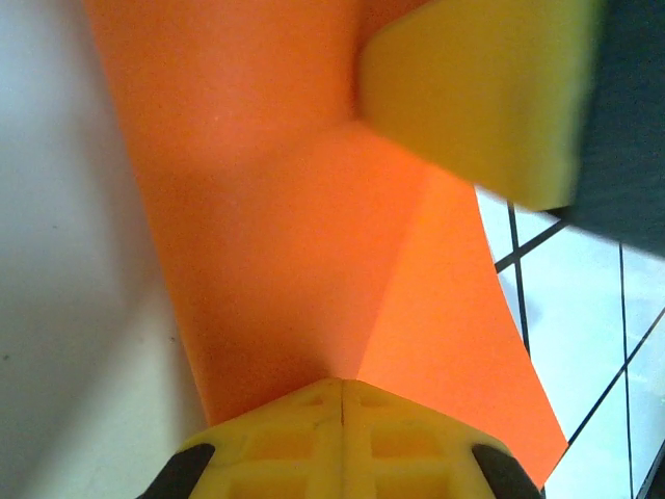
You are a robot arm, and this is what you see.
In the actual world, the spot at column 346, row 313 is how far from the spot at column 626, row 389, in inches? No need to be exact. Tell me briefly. That's roughly 9 inches.
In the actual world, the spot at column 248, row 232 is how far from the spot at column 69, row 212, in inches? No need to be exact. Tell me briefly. That's roughly 1 inch.
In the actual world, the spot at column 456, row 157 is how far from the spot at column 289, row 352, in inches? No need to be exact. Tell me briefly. That's roughly 2 inches.
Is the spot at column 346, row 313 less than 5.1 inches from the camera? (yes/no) Yes.
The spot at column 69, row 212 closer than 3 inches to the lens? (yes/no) Yes.
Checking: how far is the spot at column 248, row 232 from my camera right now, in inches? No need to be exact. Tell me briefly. The spot at column 248, row 232 sits about 3 inches away.
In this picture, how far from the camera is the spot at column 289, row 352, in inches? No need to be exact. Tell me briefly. Around 3 inches.
